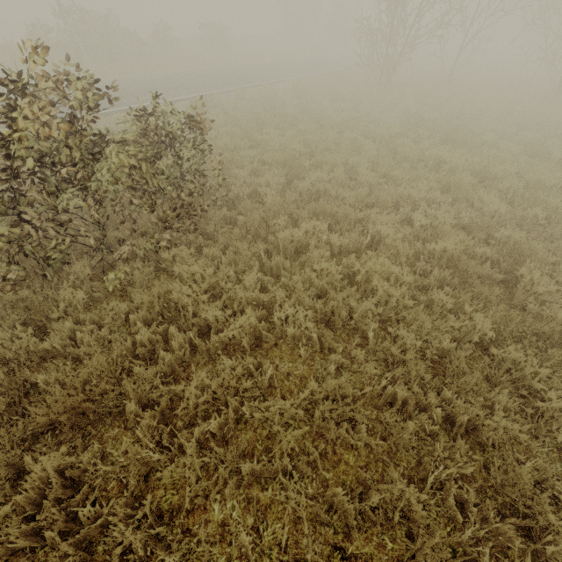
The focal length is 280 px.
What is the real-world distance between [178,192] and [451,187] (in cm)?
645

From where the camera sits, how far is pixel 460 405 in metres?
3.17

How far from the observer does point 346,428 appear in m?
3.24

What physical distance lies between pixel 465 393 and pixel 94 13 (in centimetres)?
3060

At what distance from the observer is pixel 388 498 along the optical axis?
2498 millimetres

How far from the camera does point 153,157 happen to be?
500 centimetres

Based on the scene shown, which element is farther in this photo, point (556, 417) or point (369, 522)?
point (556, 417)

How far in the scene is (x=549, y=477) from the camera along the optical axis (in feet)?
9.21

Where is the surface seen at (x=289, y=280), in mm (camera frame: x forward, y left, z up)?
(5043, -150, 8)

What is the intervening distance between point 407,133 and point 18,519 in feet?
41.8

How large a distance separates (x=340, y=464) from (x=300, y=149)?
27.1 ft

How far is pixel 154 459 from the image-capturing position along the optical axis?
2.65 meters

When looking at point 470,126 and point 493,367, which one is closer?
point 493,367

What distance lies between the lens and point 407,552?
2492mm

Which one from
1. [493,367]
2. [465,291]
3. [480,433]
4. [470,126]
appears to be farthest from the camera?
[470,126]

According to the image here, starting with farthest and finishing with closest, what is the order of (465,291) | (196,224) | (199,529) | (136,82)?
1. (136,82)
2. (196,224)
3. (465,291)
4. (199,529)

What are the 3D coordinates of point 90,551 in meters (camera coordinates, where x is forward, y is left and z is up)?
(2.45, 1.67, -2.36)

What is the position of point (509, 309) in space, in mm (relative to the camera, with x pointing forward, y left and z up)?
(4660, -3794, -473)

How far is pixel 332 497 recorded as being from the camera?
8.70 ft

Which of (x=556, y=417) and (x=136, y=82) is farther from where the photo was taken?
(x=136, y=82)

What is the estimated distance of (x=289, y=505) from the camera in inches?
100
